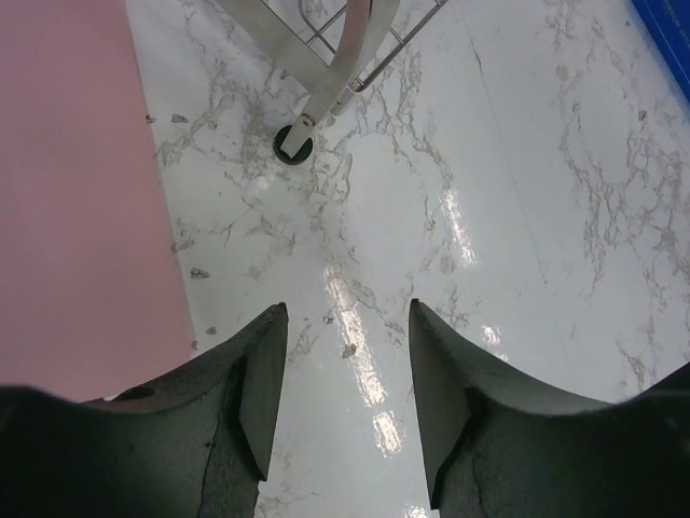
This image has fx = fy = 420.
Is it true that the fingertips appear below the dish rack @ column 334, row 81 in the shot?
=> Yes.
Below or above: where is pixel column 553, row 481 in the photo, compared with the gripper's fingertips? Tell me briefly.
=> Pixel column 553, row 481 appears below the gripper's fingertips in the photo.
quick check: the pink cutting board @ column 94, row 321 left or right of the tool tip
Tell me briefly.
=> I'm going with left.
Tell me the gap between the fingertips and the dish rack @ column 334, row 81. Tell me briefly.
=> Roughly 8.9 centimetres.
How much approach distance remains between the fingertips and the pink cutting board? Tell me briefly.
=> Approximately 3.4 centimetres.
